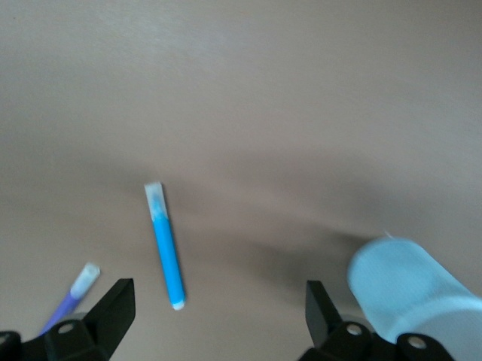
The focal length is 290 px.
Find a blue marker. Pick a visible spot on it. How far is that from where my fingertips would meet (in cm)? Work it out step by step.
Where the fingertips would meet: pixel (223, 287), depth: about 16.4 cm
Blue marker: pixel (154, 193), depth: about 27.8 cm
Ahead = object depth - fingertip depth = 27.8 - 16.4 = 11.4 cm
Right of the fingertips: about -7.3 cm
Down from the fingertips: about -4.8 cm
Straight-line distance = sqrt(ahead^2 + right^2 + down^2) = sqrt(11.4^2 + (-7.3)^2 + (-4.8)^2) = 14.4 cm
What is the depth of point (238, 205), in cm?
27.8
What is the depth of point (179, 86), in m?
0.26
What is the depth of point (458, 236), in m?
0.27
